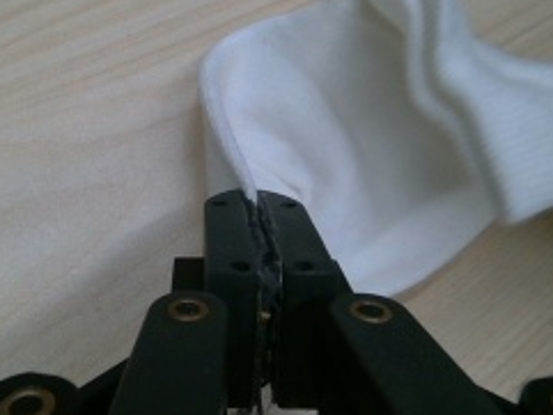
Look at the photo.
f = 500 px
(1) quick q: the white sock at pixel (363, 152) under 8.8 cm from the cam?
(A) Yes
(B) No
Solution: B
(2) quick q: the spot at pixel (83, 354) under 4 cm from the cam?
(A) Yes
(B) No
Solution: B
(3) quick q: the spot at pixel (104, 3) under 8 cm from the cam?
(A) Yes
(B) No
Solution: B
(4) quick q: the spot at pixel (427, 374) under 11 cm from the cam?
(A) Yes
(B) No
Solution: A
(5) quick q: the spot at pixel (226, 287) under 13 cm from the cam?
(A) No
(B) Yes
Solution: B
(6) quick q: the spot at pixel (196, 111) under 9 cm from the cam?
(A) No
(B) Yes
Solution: A
